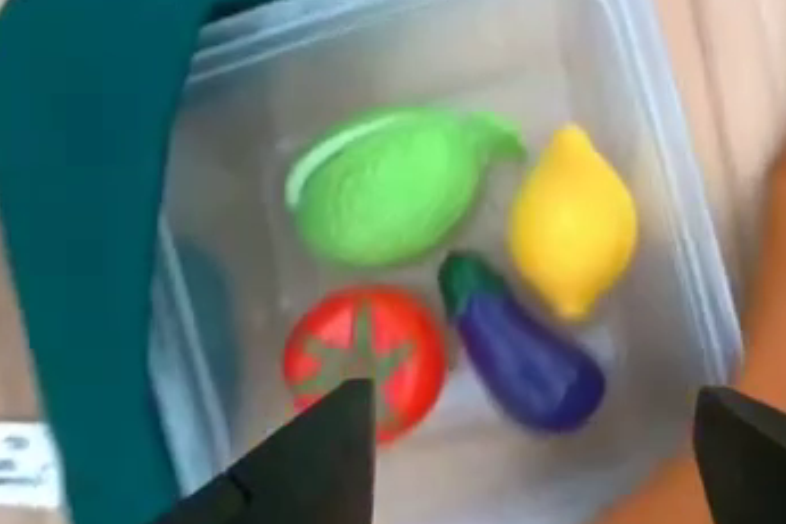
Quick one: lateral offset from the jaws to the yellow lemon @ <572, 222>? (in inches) 1.0 inches to the right
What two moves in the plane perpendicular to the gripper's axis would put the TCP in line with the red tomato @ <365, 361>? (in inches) 1.6 inches to the left; 1.9 inches down
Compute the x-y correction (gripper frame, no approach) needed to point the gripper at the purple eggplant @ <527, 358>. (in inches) 0.5 inches to the right; 2.1 inches down
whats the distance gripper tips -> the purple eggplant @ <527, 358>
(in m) 0.139 metres
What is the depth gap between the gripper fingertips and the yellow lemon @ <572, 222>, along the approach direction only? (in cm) 13.0 centimetres
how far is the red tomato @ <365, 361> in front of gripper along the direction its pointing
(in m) 0.119 metres
